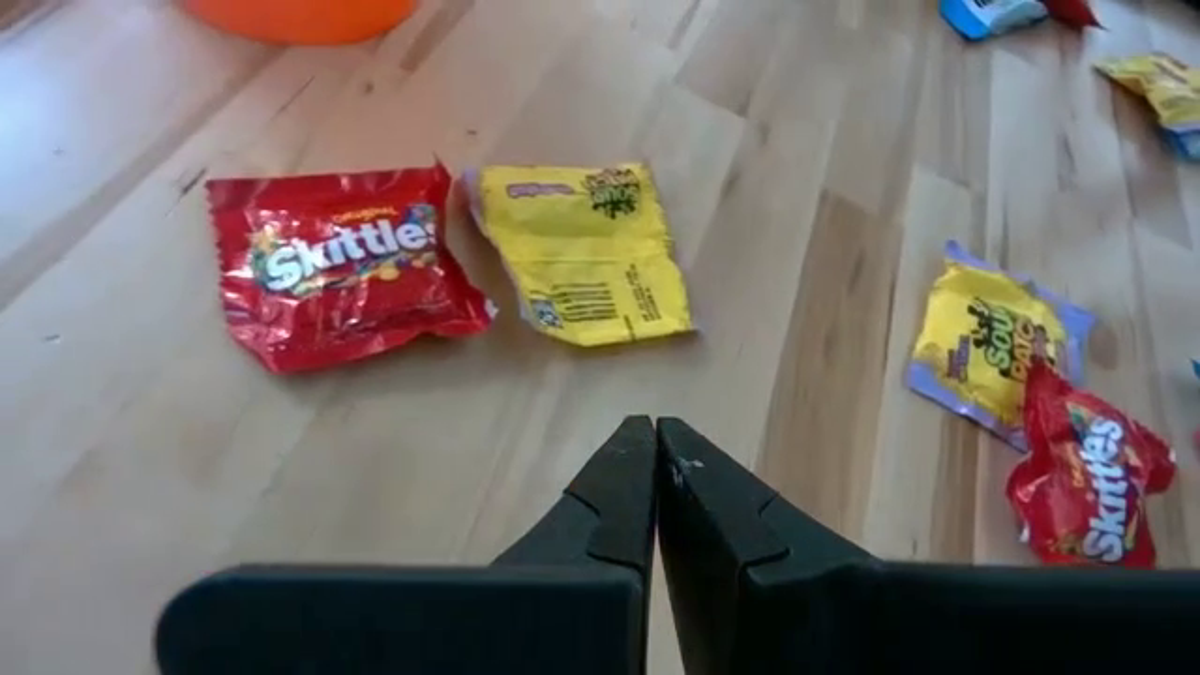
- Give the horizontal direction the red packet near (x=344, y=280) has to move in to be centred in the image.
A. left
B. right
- B
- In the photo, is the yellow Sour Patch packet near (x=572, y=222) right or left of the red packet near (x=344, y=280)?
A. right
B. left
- A
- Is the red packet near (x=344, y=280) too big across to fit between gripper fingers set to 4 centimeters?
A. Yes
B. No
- A
